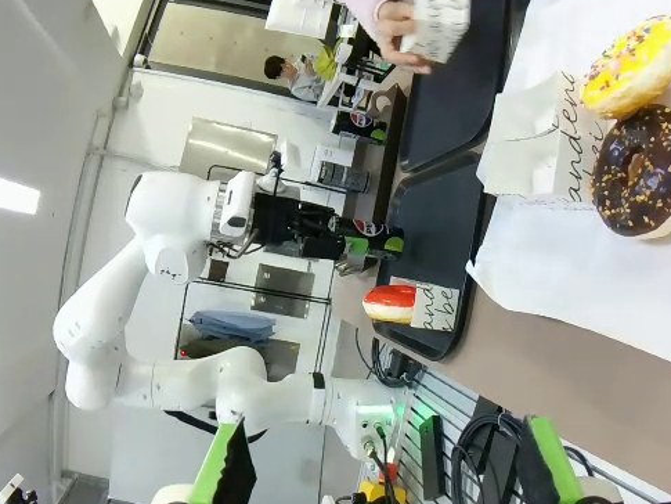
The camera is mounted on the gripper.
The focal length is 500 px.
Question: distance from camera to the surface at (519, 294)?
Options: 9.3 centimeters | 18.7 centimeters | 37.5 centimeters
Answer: 37.5 centimeters

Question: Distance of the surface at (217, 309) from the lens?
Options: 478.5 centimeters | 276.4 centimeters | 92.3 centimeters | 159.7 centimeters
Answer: 159.7 centimeters

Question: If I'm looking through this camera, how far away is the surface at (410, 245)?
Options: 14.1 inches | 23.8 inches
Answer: 23.8 inches

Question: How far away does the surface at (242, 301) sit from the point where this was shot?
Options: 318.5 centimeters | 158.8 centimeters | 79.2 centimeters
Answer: 158.8 centimeters

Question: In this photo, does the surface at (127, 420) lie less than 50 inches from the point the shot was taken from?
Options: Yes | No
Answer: No

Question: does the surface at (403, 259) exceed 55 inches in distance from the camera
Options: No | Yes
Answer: No

